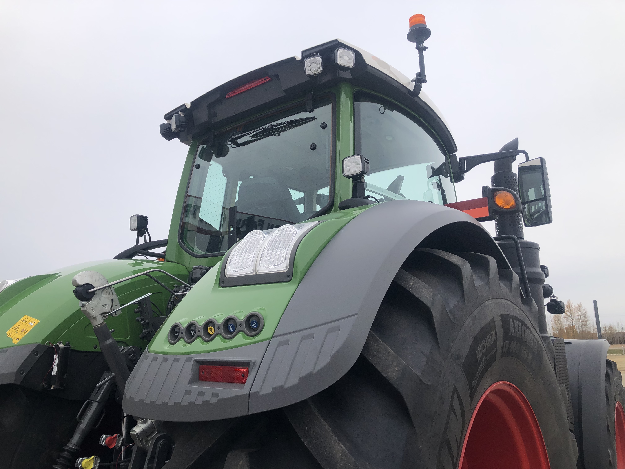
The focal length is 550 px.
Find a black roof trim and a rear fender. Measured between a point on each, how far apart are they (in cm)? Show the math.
Black roof trim: at (294, 87), depth ≈ 340.3 cm
Rear fender: at (304, 319), depth ≈ 201.5 cm
Offset in the image plane ≈ 122.4 cm
Depth offset = 340.3 - 201.5 = 138.8 cm
Distance = √(offset in the image plane² + depth offset²) = √(122.4² + 138.8²) = 185.1 cm
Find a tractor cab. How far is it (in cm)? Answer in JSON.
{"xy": [303, 144], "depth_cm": 346.8}
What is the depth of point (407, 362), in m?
2.037
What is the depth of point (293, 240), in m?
2.273
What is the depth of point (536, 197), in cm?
387.7
